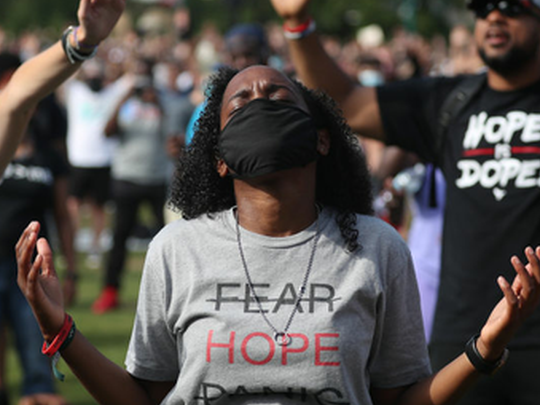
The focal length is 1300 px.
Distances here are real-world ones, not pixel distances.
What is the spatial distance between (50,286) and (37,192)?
16.0 ft

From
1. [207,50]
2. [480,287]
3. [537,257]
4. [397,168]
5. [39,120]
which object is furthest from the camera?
[207,50]

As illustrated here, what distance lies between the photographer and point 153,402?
122 inches

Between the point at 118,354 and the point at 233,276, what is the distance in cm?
683

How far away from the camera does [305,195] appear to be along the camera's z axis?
305 cm

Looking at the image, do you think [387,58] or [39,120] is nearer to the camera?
[39,120]

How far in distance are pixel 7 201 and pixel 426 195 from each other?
8.49ft

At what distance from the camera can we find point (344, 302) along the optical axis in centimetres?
292

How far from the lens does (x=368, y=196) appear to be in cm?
324

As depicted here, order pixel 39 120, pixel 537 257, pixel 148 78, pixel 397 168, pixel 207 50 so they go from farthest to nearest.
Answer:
1. pixel 207 50
2. pixel 148 78
3. pixel 39 120
4. pixel 397 168
5. pixel 537 257

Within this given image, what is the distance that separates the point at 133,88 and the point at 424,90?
8.80m

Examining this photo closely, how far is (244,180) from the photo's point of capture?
3021 millimetres

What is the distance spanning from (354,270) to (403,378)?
0.99 ft

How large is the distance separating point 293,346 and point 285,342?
0.02 meters

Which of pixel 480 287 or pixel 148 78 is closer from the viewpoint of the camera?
pixel 480 287

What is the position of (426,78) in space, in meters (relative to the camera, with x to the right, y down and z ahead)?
(0.58, -0.46, 4.82)

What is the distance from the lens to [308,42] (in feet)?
15.5

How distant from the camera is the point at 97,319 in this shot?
11.5m

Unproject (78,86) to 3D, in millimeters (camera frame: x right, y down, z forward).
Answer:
(-2142, -1295, 14514)

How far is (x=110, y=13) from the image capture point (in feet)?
12.6

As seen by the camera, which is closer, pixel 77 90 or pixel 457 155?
pixel 457 155

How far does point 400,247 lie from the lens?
10.1 ft

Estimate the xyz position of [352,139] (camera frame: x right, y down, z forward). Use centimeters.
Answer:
(21, -16, 338)
